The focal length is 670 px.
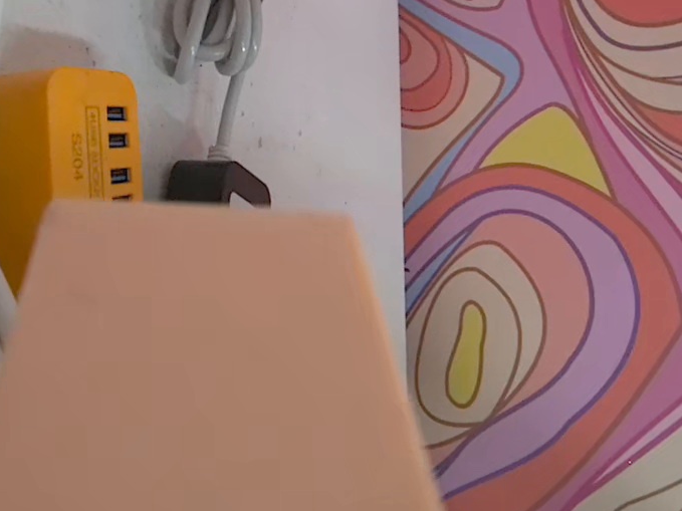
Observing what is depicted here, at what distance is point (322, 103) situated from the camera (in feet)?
1.669

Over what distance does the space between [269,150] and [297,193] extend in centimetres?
4.8

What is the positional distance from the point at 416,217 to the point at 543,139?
0.473 feet

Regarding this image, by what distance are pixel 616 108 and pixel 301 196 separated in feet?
1.251

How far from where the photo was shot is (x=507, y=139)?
733mm

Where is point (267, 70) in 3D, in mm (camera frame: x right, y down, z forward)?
(-46, -109, 417)

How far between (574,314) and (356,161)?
26.3 cm

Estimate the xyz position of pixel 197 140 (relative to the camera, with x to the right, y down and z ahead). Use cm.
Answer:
(-7.4, -5.6, 34.0)

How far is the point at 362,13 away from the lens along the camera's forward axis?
23.55 inches

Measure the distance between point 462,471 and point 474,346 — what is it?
4.28 inches

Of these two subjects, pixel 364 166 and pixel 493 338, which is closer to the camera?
pixel 364 166

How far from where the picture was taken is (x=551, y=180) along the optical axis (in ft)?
2.349

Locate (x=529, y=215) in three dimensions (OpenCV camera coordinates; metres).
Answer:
(0.177, -0.043, 0.721)

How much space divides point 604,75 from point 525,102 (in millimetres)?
72

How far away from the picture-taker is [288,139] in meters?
0.448

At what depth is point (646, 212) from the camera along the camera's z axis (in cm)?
68.8

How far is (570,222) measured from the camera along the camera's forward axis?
70.9cm

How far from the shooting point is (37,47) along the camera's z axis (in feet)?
0.758

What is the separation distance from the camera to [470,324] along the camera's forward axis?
28.91 inches
